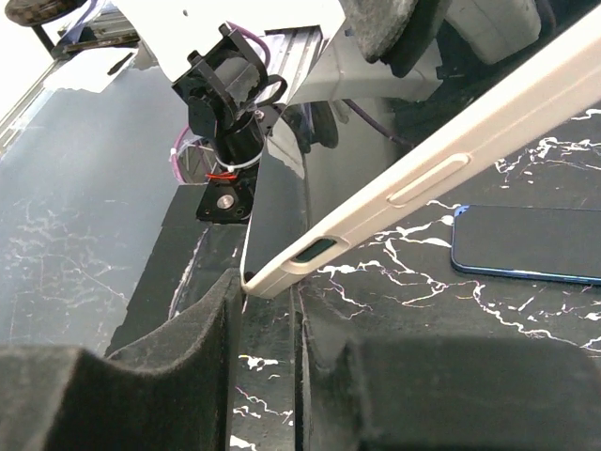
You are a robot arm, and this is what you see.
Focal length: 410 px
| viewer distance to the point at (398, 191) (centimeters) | 7 |
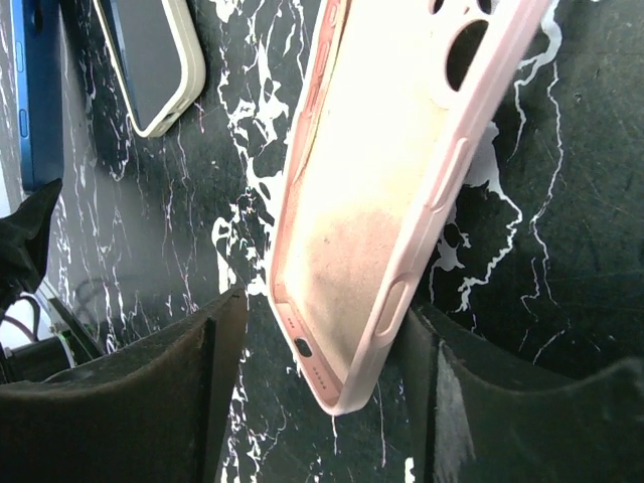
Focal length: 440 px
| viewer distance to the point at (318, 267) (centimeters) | 17 |
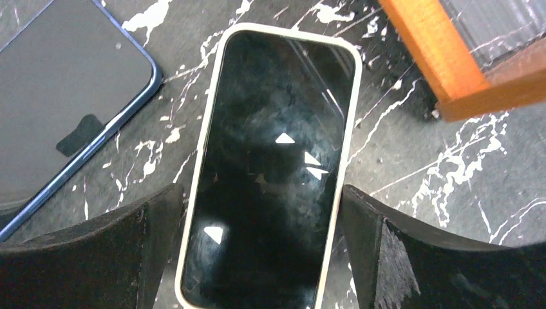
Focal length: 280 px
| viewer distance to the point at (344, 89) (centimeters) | 14 |
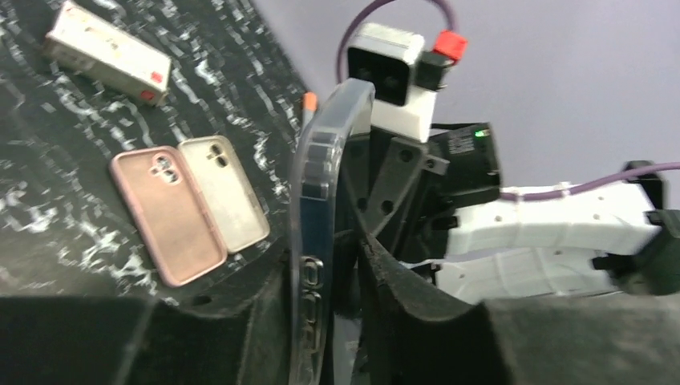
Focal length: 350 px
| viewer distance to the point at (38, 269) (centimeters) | 28 |
